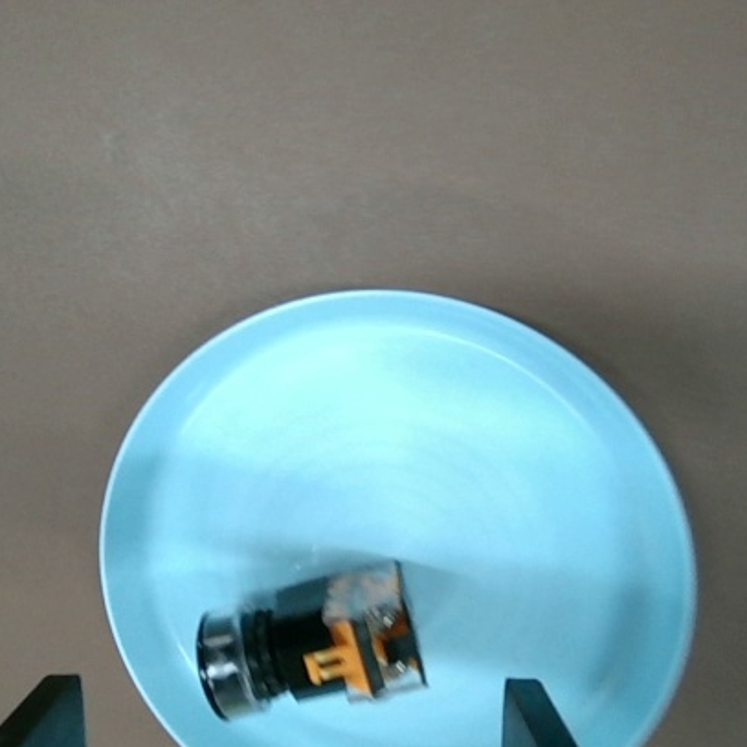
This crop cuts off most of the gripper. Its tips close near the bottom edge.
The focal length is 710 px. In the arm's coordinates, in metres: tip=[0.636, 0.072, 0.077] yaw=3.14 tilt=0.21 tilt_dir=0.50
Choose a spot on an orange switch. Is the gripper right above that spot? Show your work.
Orange switch: at (314, 659)
Going straight down, the gripper lands at: (330, 633)
Error right in the picture ~ -0.005 m
Error up in the picture ~ -0.008 m
Picture right, in the arm's axes = (cos(yaw), sin(yaw)) = (cos(3.14), sin(3.14)) = (-1.000, 0.002)
Picture up, in the arm's axes = (-sin(yaw), cos(yaw)) = (-0.002, -1.000)
Move = error right * picture right + error up * picture up = -0.005 * (-1.000, 0.002) + (-0.008) * (-0.002, -1.000) = (0.005, 0.008) m
Target = tip + move = (0.636, 0.072) + (0.005, 0.008) = (0.641, 0.080) m
Length of the move = sqrt(0.005**2 + 0.008**2) = 0.009 m
Lined up (within 0.02 m)? 0.009 < 0.02, so yes
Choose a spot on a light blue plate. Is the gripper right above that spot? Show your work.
Light blue plate: at (516, 459)
Going straight down, the gripper lands at: (330, 633)
Error right in the picture ~ 0.053 m
Error up in the picture ~ 0.046 m
Picture right, in the arm's axes = (cos(yaw), sin(yaw)) = (cos(3.14), sin(3.14)) = (-1.000, 0.002)
Picture up, in the arm's axes = (-sin(yaw), cos(yaw)) = (-0.002, -1.000)
Move = error right * picture right + error up * picture up = 0.053 * (-1.000, 0.002) + 0.046 * (-0.002, -1.000) = (-0.053, -0.046) m
Target = tip + move = (0.636, 0.072) + (-0.053, -0.046) = (0.583, 0.026) m
Length of the move = sqrt((-0.053)**2 + (-0.046)**2) = 0.070 m
Lined up (within 0.02 m)? 0.070 >= 0.02, so no
